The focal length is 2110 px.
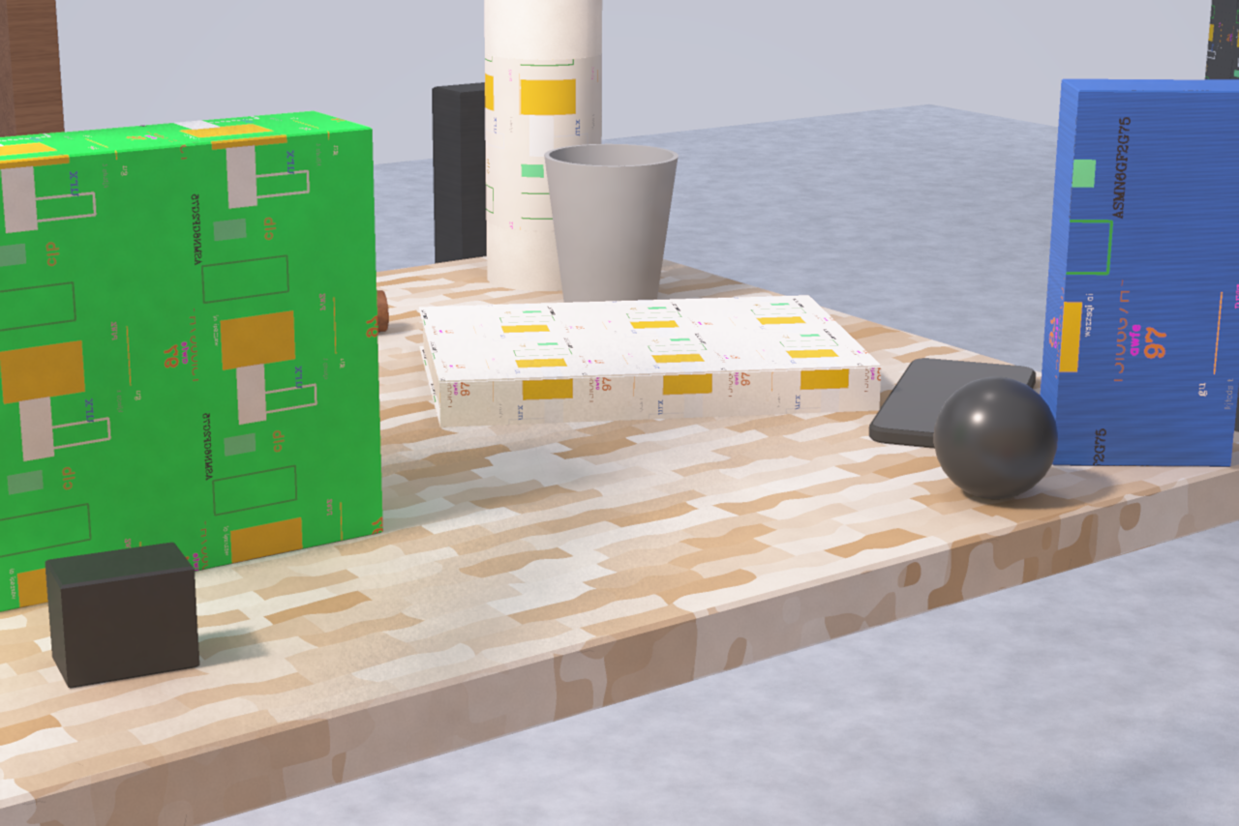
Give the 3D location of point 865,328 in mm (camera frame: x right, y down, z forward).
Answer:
(150, -52, 1285)

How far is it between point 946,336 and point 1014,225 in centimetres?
116.2

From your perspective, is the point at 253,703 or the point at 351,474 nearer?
the point at 253,703

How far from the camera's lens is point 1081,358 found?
1012mm

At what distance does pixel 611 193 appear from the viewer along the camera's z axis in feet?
4.192

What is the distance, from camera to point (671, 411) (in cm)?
109.9

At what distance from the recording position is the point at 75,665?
0.766 m

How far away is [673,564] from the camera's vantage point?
0.895m

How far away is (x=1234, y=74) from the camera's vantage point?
6016 mm

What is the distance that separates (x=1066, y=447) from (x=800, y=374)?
15.0cm

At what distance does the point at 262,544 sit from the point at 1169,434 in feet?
1.444

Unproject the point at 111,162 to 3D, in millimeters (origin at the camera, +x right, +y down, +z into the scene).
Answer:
(-197, -98, 818)

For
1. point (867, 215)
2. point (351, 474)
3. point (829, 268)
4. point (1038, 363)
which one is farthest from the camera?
point (867, 215)

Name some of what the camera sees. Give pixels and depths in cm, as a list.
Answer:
- block (122, 614): 76.9 cm
- book (642, 361): 111.5 cm

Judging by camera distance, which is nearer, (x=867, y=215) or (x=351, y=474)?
(x=351, y=474)

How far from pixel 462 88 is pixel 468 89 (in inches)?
0.60

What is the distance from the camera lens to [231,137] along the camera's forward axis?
2.785 feet

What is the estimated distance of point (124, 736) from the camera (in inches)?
28.76
